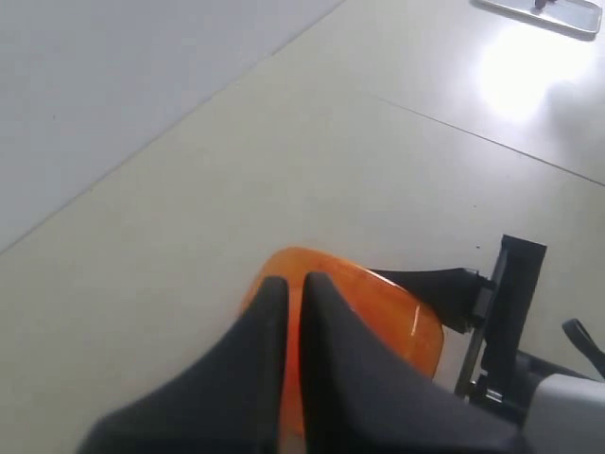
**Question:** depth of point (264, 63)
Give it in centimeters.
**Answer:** 60.1 centimeters

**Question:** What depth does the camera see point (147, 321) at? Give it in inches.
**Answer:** 14.4 inches

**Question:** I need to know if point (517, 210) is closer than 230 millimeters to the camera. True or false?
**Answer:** false

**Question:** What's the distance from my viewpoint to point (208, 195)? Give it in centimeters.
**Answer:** 45.2 centimeters

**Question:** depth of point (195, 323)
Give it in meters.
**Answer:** 0.366 meters

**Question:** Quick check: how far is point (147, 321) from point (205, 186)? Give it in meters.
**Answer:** 0.145 meters

